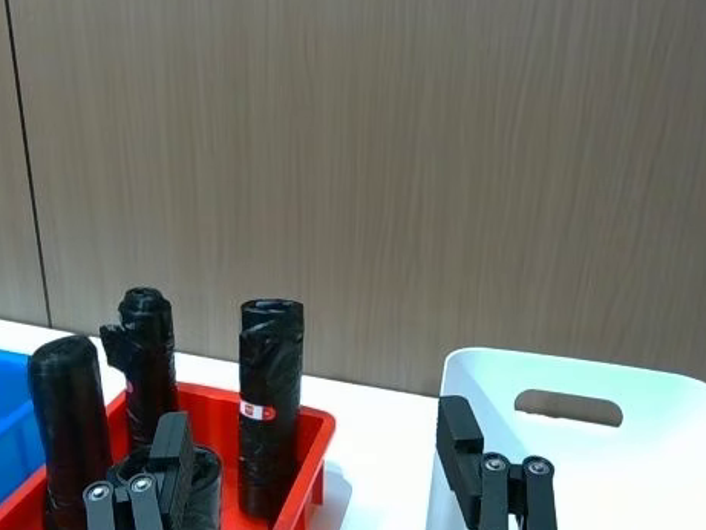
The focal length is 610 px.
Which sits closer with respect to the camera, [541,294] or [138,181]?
[541,294]

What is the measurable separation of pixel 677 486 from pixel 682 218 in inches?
8.33

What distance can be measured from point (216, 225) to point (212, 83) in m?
0.146

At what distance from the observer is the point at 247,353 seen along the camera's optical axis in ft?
1.371

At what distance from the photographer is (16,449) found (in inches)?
17.70

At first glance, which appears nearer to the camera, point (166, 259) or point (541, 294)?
point (541, 294)

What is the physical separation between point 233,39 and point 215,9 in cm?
3.2

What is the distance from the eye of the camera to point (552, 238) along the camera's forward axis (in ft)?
1.813

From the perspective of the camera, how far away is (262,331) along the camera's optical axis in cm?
41.2

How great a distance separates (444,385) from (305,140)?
0.261m

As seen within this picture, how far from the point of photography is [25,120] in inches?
24.78

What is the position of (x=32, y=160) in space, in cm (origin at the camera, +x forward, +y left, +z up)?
(64.6, 36.1, 11.8)

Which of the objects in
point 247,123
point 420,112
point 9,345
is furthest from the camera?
point 9,345

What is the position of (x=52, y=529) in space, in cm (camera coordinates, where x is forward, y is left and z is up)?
(37.8, 19.3, -17.0)

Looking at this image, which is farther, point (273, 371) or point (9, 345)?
point (9, 345)

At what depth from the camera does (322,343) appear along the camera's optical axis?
0.645 m

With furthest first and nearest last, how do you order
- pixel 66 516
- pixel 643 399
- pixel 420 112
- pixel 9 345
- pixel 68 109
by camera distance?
pixel 9 345 → pixel 68 109 → pixel 420 112 → pixel 643 399 → pixel 66 516

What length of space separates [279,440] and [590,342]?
1.018ft

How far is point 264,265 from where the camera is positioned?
0.628 metres

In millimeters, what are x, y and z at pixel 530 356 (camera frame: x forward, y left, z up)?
(481, -136, -70)

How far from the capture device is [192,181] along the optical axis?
2.007 ft

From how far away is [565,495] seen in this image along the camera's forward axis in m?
0.501

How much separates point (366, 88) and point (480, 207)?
149 mm
